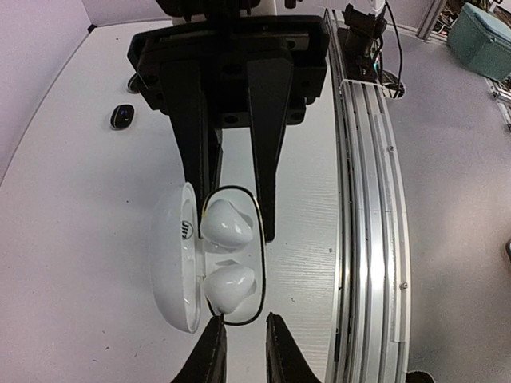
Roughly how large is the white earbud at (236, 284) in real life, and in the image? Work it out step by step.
Real size ≈ 1.7 cm
Opposite edges: (208, 299), (254, 276)
Size in the image = √((254 − 208)² + (299 − 276)²) = 51 px
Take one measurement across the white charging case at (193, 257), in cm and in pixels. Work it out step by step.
Real size ≈ 3.9 cm
Opposite edges: (148, 257), (260, 257)
Size in the image = 260 − 148 = 112 px
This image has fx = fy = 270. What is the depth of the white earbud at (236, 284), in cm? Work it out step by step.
Distance from the camera = focal length × real size / size in the image = 270 × 1.7 / 51 = 9.0 cm
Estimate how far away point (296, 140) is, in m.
0.47
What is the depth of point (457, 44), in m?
0.58
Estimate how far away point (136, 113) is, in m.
0.51
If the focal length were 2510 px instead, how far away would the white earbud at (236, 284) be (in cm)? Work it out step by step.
Distance from the camera = focal length × real size / size in the image = 2510 × 1.7 / 51 = 83.7 cm
